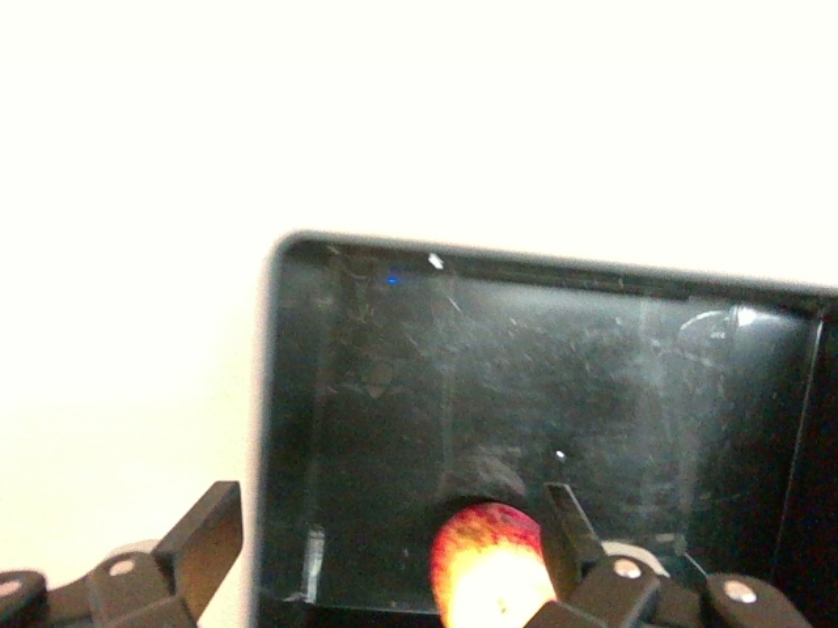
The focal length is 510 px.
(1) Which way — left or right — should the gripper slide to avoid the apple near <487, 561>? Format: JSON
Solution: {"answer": "left"}
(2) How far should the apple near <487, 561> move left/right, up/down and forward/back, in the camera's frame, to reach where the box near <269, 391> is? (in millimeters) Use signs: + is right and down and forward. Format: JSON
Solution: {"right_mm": -96, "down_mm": -90, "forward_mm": -39}
